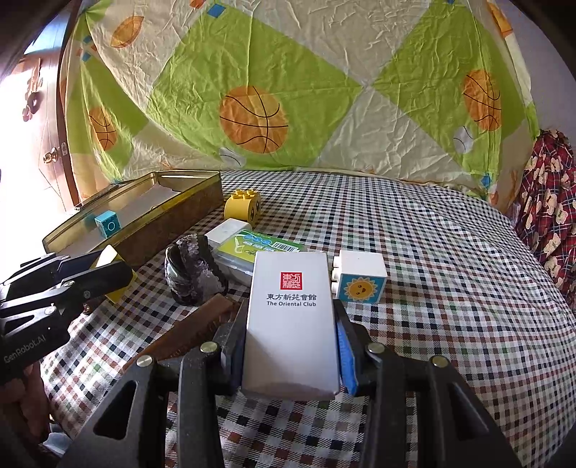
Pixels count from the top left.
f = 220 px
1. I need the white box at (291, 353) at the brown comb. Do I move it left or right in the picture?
left
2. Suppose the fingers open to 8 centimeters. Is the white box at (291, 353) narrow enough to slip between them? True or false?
true
